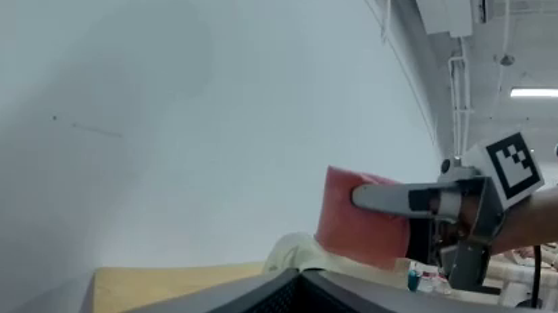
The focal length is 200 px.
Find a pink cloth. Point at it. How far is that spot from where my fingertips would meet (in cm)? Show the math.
Where the fingertips would meet: pixel (310, 262), depth ~ 11.0 cm
Pink cloth: pixel (361, 235), depth ~ 20.6 cm
Ahead = object depth - fingertip depth = 20.6 - 11.0 = 9.6 cm
Right of the fingertips ~ 6.1 cm
Down from the fingertips ~ 1.8 cm
Straight-line distance = sqrt(ahead**2 + right**2 + down**2) = sqrt(9.6**2 + 6.1**2 + 1.8**2) = 11.5 cm
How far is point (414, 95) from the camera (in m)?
1.877
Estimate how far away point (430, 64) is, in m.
2.429
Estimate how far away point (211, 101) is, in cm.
43.2
